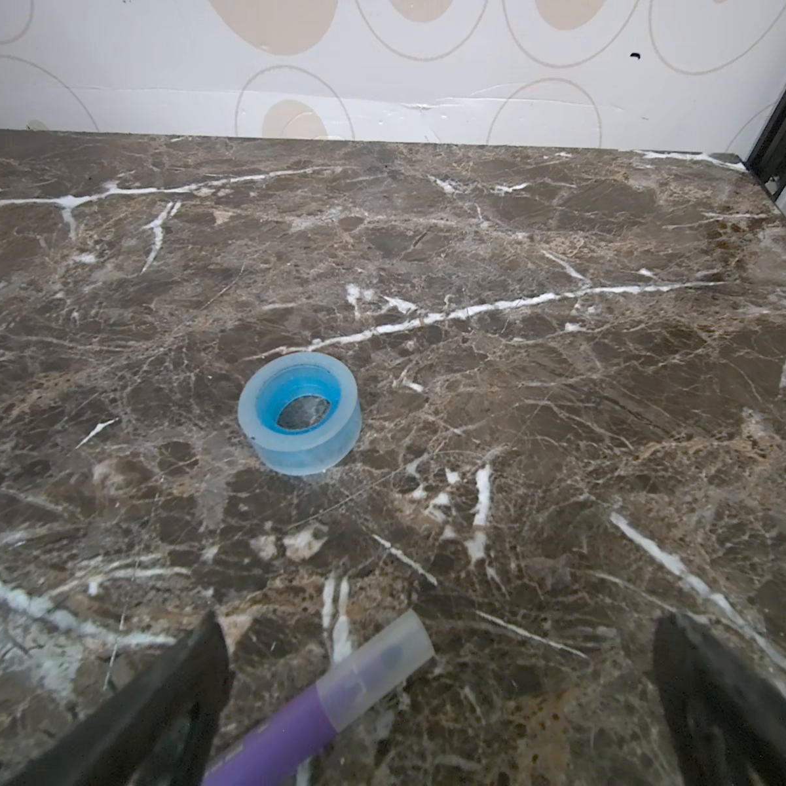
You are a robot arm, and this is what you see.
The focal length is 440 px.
Would the small blue tape roll at (298, 451) go between two walls 2 cm apart? Answer: No.
